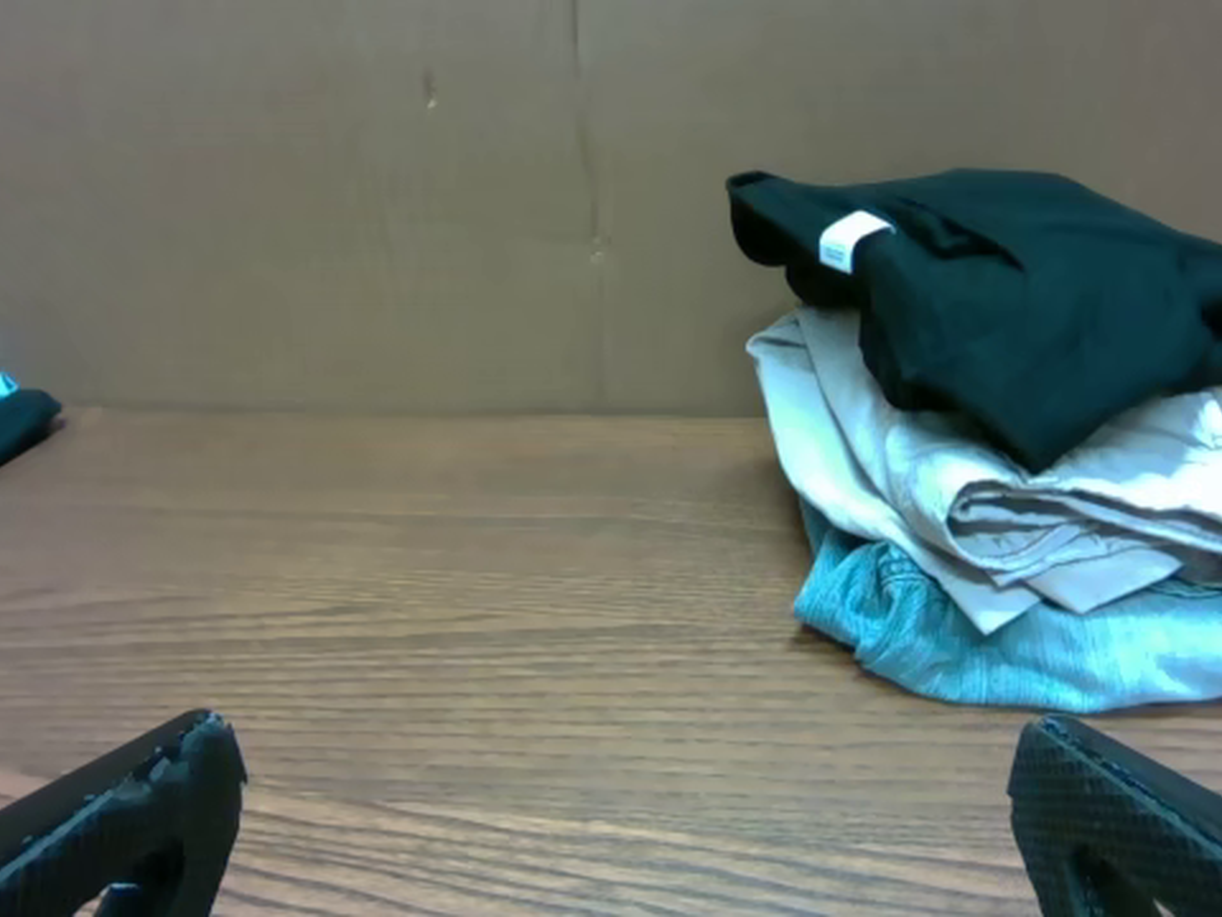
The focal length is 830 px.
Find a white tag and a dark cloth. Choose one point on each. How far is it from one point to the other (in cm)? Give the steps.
White tag: at (861, 225), depth: about 37.8 cm
Dark cloth: at (1052, 309), depth: about 34.2 cm
Gap across the image: about 8.3 cm
Depth gap = 37.8 - 34.2 = 3.6 cm
Total distance = sqrt(gap across the image^2 + depth gap^2) = sqrt(8.3^2 + 3.6^2) = 9.0 cm
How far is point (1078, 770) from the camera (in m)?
0.082
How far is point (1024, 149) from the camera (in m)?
0.517
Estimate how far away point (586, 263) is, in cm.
59.0
